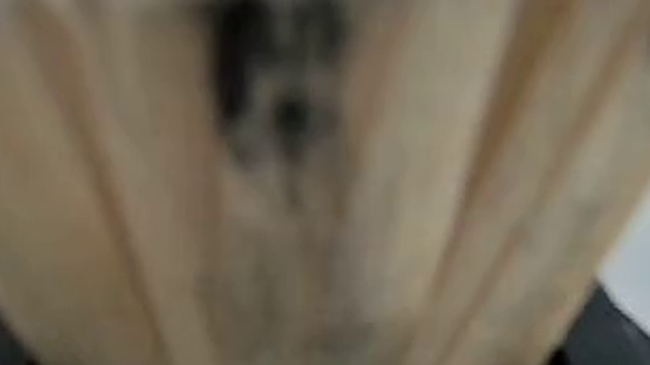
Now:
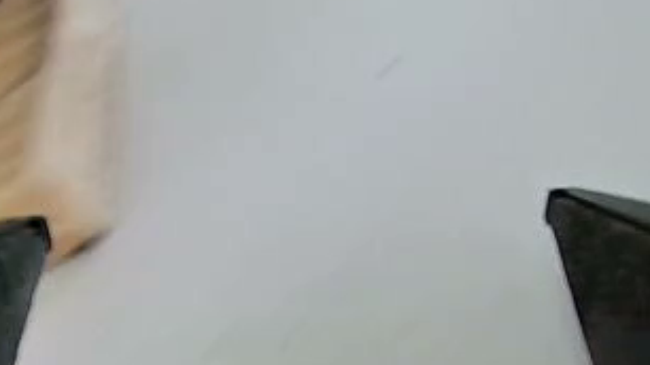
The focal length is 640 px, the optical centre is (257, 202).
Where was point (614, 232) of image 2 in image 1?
on the gripper
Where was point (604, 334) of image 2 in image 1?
on the gripper
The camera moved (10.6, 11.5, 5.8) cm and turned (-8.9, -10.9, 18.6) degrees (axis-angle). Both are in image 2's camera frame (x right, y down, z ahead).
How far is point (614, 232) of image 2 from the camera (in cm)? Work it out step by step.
Match in image 1: it moves with the camera, so can't triangulate
Depth by eye ≈ 8.0 cm
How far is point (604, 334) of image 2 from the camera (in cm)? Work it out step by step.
Match in image 1: it moves with the camera, so can't triangulate
Depth by eye ≈ 8.3 cm
